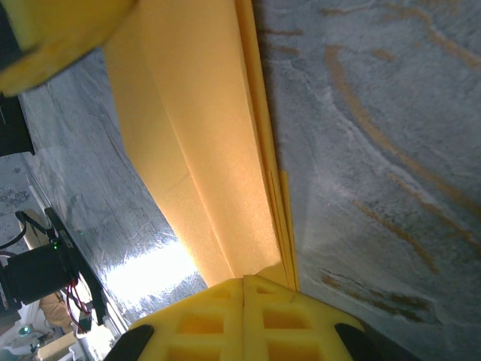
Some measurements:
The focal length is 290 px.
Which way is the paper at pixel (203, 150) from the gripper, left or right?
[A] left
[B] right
A
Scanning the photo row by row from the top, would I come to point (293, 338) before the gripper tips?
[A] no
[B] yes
A
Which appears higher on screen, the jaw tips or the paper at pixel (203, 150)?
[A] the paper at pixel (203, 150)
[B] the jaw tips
A
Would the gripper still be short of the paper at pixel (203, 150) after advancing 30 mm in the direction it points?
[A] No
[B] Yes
A
